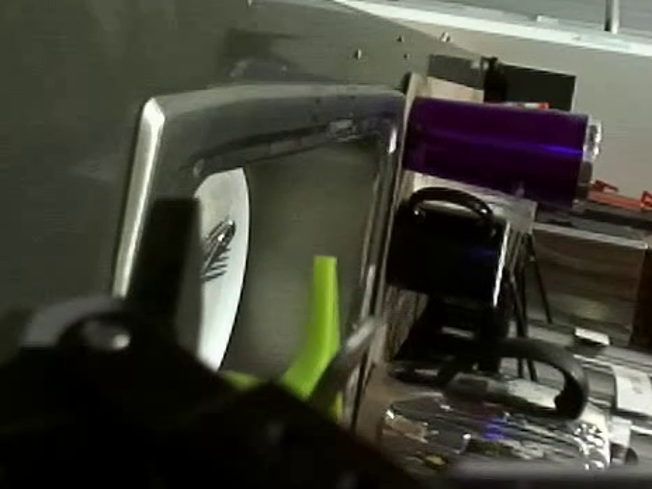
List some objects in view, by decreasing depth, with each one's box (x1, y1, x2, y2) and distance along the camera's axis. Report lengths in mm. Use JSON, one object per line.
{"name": "purple canister", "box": [403, 97, 600, 205], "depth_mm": 869}
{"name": "metal sink", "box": [112, 84, 405, 377], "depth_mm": 805}

